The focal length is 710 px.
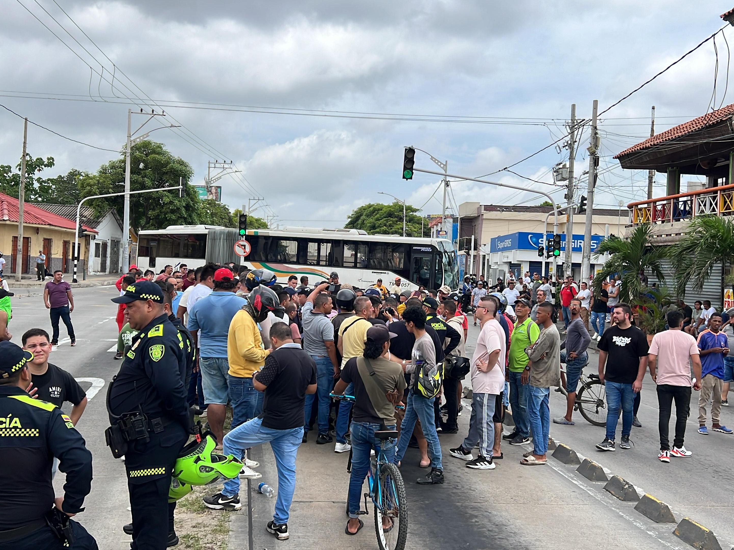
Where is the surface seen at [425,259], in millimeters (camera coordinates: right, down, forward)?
(2624, -673, 31925)

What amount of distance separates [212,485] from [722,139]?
69.1ft

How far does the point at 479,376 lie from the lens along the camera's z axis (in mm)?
8251

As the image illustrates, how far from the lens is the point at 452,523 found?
6561 millimetres

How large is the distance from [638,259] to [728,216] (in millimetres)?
2869

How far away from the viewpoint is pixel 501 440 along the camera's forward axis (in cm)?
968

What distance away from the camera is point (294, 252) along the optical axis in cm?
3296

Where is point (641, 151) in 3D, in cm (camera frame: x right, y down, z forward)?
(1027, -462, 2681)

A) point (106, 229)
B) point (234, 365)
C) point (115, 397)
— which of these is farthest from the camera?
point (106, 229)

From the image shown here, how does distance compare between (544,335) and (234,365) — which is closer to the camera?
(234,365)

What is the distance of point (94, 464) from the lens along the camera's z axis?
25.6ft

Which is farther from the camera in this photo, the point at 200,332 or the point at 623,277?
the point at 623,277

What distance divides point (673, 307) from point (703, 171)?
976 cm

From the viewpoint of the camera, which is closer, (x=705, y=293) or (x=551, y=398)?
(x=551, y=398)

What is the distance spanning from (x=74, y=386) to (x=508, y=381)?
588 cm

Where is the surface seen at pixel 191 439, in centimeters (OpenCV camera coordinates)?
(-195, 183, 791)

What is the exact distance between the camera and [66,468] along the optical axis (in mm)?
3580

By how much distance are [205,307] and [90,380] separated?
5.74 metres

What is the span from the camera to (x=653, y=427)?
11.7 meters

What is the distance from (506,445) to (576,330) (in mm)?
2382

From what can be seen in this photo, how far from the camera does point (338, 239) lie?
106 feet

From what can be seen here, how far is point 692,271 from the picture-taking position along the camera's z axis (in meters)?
18.3

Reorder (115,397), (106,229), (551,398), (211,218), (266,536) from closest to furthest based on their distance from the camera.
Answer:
(115,397)
(266,536)
(551,398)
(106,229)
(211,218)
